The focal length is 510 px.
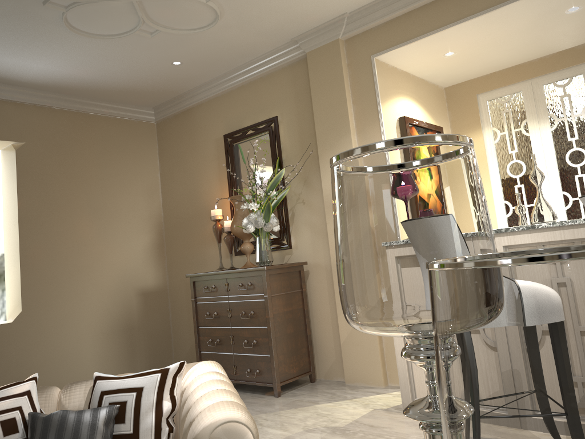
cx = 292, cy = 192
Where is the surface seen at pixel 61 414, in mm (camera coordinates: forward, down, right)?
(1241, 545, -566)

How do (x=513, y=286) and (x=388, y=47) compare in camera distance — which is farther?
(x=388, y=47)

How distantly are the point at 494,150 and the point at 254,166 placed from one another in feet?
6.02

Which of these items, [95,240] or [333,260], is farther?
[95,240]

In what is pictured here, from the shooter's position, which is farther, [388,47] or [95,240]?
[95,240]

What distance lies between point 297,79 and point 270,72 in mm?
284

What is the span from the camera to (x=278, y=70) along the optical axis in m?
3.82

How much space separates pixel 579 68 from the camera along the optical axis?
3.47 meters

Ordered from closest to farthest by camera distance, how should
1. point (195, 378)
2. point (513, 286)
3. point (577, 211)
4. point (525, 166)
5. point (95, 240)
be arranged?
point (513, 286) < point (195, 378) < point (577, 211) < point (525, 166) < point (95, 240)

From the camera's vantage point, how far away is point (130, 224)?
4459mm

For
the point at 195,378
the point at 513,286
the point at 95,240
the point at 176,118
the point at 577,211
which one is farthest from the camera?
the point at 176,118

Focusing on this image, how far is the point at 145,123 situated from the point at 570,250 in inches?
178

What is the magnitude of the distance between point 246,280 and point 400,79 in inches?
68.4

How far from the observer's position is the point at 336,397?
9.84 ft

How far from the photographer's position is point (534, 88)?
3655mm

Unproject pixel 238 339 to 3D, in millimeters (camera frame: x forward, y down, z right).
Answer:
(3388, 987, -362)

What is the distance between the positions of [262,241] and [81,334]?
176 centimetres

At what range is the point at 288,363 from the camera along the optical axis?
10.7ft

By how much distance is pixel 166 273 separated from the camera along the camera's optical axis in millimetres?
4655

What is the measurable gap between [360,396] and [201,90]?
109 inches

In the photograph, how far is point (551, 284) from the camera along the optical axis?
0.47 metres

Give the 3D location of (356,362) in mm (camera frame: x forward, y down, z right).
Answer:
(3225, 1081, 410)

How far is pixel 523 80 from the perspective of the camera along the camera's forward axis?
3707 millimetres
